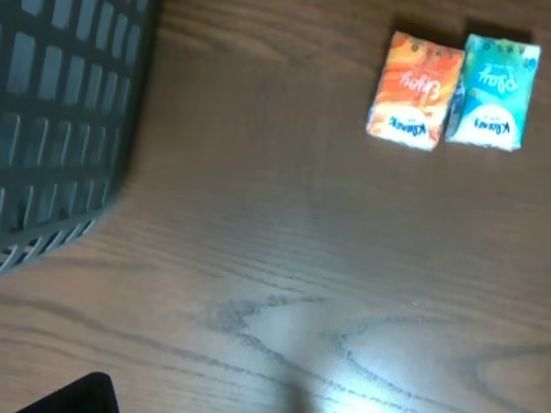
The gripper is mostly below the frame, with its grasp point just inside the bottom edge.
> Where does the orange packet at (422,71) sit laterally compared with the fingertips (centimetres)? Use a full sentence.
Compared with the fingertips, the orange packet at (422,71) sits off to the side by 5.9 cm to the right.
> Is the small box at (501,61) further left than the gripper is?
No
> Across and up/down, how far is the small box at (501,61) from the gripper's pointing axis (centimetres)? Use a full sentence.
Move the gripper 11.4 cm to the right and 4.0 cm up.
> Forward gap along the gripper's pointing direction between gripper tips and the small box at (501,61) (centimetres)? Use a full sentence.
The approach-axis offset between the TCP and the small box at (501,61) is 27.5 cm.
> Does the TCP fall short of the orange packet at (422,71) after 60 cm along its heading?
No
